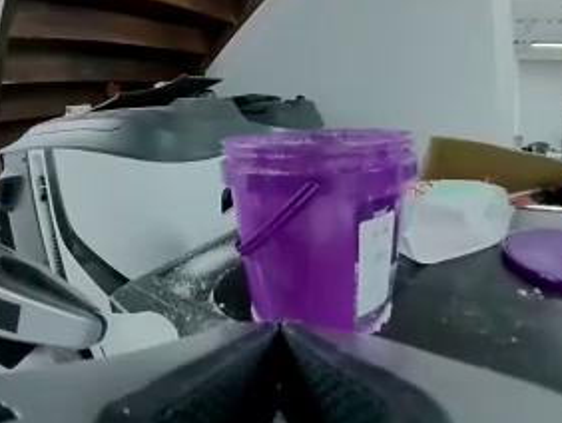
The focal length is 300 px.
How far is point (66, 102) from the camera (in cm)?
149.0
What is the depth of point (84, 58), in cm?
136.7
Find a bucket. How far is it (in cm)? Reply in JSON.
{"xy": [319, 200], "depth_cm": 19.3}
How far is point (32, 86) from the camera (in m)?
1.300
